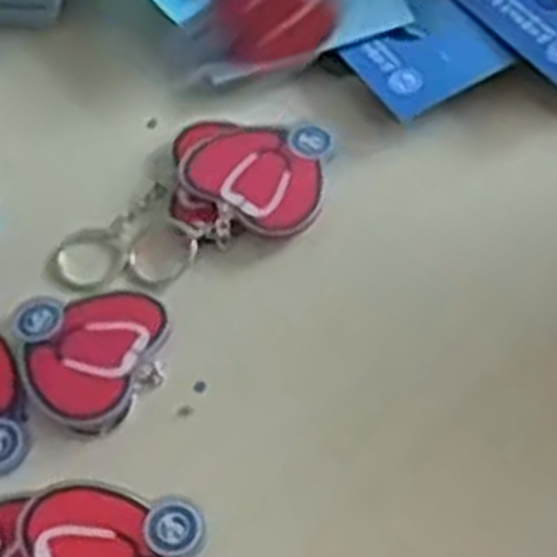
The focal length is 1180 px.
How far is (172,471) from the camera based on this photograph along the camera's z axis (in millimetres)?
360

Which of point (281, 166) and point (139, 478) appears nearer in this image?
point (139, 478)

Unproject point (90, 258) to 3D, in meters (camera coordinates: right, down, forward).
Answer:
(-0.065, -0.007, 0.414)

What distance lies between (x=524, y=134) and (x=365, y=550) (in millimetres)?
167

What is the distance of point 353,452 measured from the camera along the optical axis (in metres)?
0.368

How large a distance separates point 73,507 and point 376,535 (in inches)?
3.53

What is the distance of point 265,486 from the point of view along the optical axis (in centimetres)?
35.9

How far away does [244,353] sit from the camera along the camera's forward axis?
38.6cm

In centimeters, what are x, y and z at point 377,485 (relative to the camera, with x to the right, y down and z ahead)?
(3.1, 6.3, 36.1)

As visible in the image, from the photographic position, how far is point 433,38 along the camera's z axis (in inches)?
17.32

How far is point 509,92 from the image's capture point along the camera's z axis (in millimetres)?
429

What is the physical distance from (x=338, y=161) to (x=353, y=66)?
44mm

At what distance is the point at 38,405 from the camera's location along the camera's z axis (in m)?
0.378

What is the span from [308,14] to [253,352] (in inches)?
4.47

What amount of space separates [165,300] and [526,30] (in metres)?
0.166

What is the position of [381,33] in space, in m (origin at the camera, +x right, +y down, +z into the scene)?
(0.039, -0.092, 0.444)

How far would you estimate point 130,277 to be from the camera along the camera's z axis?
40.6cm

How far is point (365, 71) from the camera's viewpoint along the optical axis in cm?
44.0
